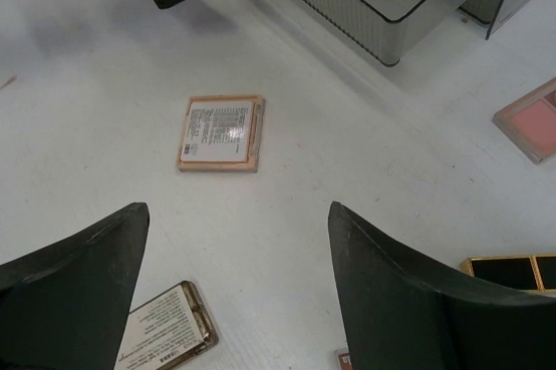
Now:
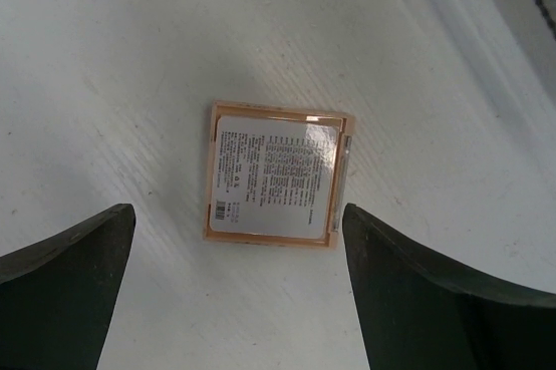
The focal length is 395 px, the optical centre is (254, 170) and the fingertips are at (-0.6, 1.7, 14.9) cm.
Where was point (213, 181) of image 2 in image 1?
[185, 134]
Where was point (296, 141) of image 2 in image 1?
[230, 110]
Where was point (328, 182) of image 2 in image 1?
[247, 129]
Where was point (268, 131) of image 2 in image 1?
[215, 107]
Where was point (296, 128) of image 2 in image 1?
[230, 103]
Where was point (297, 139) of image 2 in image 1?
[230, 109]
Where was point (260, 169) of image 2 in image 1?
[210, 125]
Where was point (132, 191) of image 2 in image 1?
[146, 151]
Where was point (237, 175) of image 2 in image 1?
[197, 130]
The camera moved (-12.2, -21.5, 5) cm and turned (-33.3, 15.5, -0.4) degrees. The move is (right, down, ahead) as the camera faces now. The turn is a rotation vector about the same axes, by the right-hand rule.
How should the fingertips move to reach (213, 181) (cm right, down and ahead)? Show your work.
In image 1: (185, 134)
Lens distortion: small
Corrected for the turn = (185, 134) rotated by (33.3, -15.5, 0.4) degrees = (24, -169)
Shift in y = -169 - 181 = -350 px
Pixels from centre = -169 - 170 = -339 px
Depth = (focal length × move down - pixels from centre × move ahead) / shift = (395 × (-21.5) - (-339) × 5) / (-350) = (-8492.5 - (-1695)) / (-350) = -6797.5 / (-350) = 19.4 cm
Right of the camera = (x - centre x) × depth / focal length = (213 - 254) × 19.4 / 395 = -2.0 cm
Down from the camera = (y - centre y) × depth / focal length = (181 - 170) × 19.4 / 395 = 0.5 cm
From the fingertips = (right, down, depth) - fingertips = (-2.0, 0.5, 19.4) - (-0.6, 1.7, 14.9) = (-1.4, -1.2, 4.5) cm
Would closing now pinch that exact spot? no
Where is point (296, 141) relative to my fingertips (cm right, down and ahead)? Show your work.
In image 1: (230, 110)
Lens distortion: small
Corrected for the turn = (230, 110) rotated by (33.3, -15.5, 0.4) degrees = (88, -204)
Shift in y = -204 - 141 = -345 px
Pixels from centre = -204 - 170 = -374 px
Depth = (focal length × move down - pixels from centre × move ahead) / shift = (395 × (-21.5) - (-374) × 5) / (-345) = (-8492.5 - (-1870)) / (-345) = -6622.5 / (-345) = 19.2 cm
Right of the camera = (x - centre x) × depth / focal length = (296 - 254) × 19.2 / 395 = 2.0 cm
Down from the camera = (y - centre y) × depth / focal length = (141 - 170) × 19.2 / 395 = -1.4 cm
From the fingertips = (right, down, depth) - fingertips = (2.0, -1.4, 19.2) - (-0.6, 1.7, 14.9) = (2.6, -3.1, 4.3) cm
Would closing now pinch that exact spot? no
